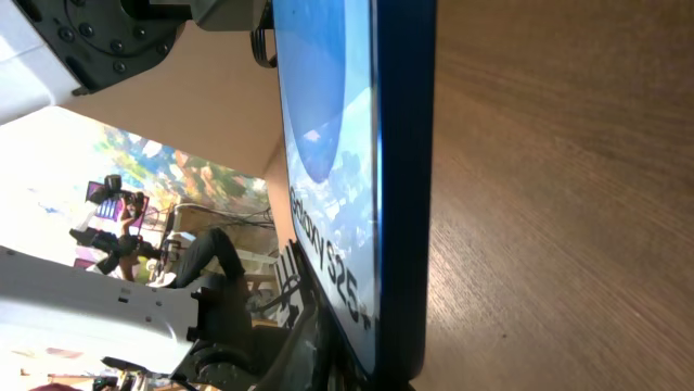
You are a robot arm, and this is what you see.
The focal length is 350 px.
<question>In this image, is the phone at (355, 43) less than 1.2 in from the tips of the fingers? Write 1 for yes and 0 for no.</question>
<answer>0</answer>
